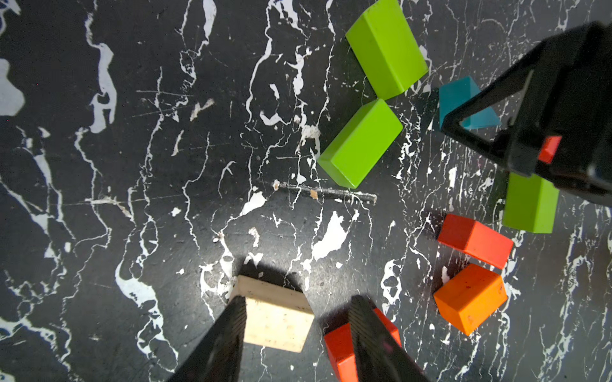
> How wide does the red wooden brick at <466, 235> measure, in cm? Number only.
3
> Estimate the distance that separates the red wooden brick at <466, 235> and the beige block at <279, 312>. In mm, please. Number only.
178
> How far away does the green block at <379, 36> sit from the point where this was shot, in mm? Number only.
152
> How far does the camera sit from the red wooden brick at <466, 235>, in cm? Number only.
20
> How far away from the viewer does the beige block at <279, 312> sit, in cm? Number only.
15
